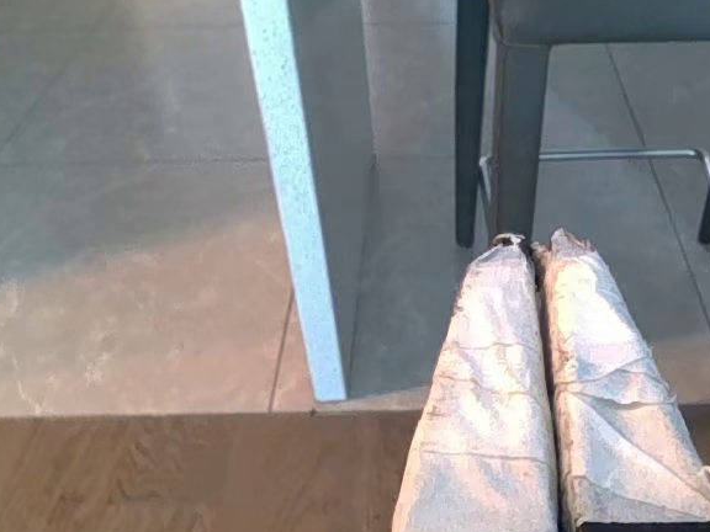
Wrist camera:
Does the spot at pixel 392,32 lie beyond 350 cm of the camera? (yes/no)
no
Along the viewing direction, how far away is the spot at pixel 383,64?
about 177.8 cm
does the spot at pixel 165,503 exceed 70 cm in distance from the camera
(yes/no)
yes
